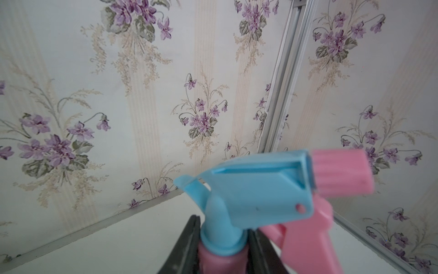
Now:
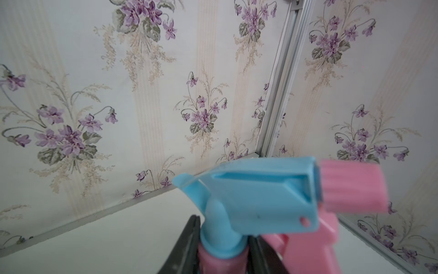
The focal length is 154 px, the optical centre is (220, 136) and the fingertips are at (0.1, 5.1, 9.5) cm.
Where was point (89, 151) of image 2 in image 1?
[79, 162]
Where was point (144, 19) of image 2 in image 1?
[137, 17]
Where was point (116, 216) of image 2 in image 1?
[110, 230]
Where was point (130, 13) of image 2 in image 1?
[121, 12]
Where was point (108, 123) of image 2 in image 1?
[100, 130]
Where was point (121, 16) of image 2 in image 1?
[111, 15]
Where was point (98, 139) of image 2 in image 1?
[89, 148]
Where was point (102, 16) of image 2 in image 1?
[90, 14]
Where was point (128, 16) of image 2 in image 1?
[118, 14]
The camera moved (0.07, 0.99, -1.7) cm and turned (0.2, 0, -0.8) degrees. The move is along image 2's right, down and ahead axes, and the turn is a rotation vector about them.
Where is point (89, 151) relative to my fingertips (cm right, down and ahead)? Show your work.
Match in image 1: (79, 162)
Lens distortion: small
Corrected for the turn = (79, 162) rotated by (-0.2, 0, 0.8) degrees = (79, 161)
Shift in x = 79 − 89 = -10 px
Pixels from centre = 79 − 220 = -141 px
Depth = (focal length × move right − pixels from centre × move ahead) / shift = (154 × 0.07 − (-141) × (-1.7)) / (-10) = (10.78 − 239.7) / (-10) = -228.92 / (-10) = 22.9 cm
Right of the camera ≈ -19.7 cm
Down from the camera ≈ 2.2 cm
From the fingertips = (right, down, depth) − fingertips = (-19.7, 2.2, 22.9) − (0.1, 5.1, 9.5) = (-19.8, -2.9, 13.4) cm
Between the fingers? no
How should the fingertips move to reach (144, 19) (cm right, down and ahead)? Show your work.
Match in image 1: (137, 17)
Lens distortion: small
Corrected for the turn = (137, 17) rotated by (-0.2, 0, 0.8) degrees = (139, 17)
Shift in x = 139 − 144 = -5 px, too small to triangulate
Depth by eye ≈ 21.9 cm
Right of the camera ≈ -10.9 cm
Down from the camera ≈ -15.5 cm
From the fingertips = (right, down, depth) − fingertips = (-10.9, -15.5, 21.9) − (0.1, 5.1, 9.5) = (-11.0, -20.6, 12.4) cm
Between the fingers? no
